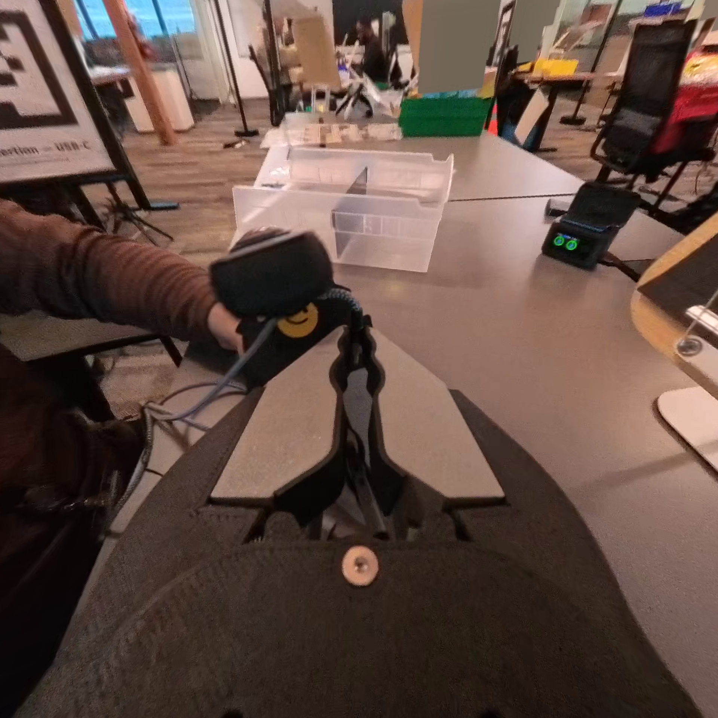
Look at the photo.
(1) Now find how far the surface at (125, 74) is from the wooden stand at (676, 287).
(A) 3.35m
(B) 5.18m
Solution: A
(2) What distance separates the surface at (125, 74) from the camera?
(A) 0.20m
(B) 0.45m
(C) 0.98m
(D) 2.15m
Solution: D
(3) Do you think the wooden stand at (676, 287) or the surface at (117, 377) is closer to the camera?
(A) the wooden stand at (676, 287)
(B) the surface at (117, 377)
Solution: A
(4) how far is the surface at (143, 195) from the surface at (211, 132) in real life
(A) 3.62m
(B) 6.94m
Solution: A
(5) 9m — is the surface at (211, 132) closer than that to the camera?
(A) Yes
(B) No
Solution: A
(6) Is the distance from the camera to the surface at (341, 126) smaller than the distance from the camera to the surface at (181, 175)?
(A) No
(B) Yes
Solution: B
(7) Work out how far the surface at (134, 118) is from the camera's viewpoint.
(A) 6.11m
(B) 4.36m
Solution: B
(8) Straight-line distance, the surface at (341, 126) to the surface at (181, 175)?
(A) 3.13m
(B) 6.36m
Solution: A
